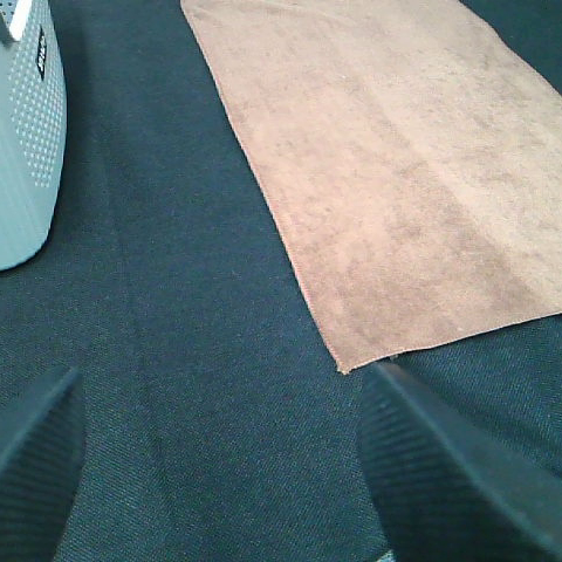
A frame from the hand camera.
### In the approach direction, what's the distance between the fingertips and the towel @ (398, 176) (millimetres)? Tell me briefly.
Estimated 403 mm.

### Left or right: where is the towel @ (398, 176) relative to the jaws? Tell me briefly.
Right for the towel @ (398, 176).

